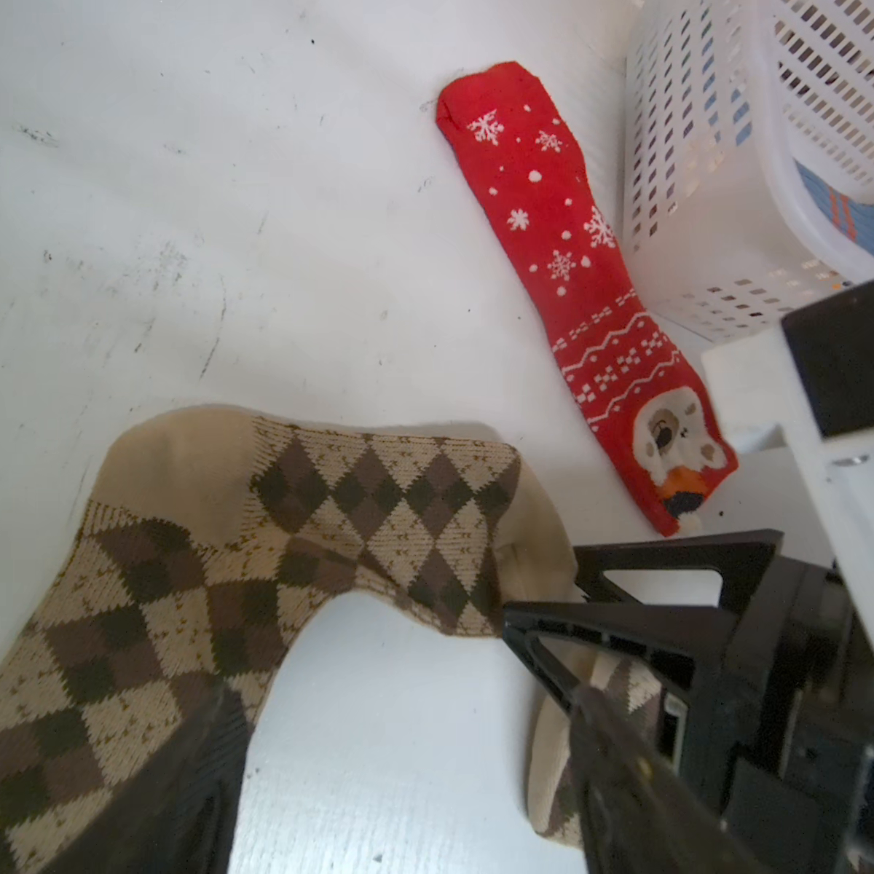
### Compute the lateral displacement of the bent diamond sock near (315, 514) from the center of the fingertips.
1.3 in to the left

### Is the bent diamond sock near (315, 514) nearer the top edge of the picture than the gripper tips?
Yes

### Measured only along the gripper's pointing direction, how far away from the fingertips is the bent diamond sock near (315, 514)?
Roughly 3.4 in

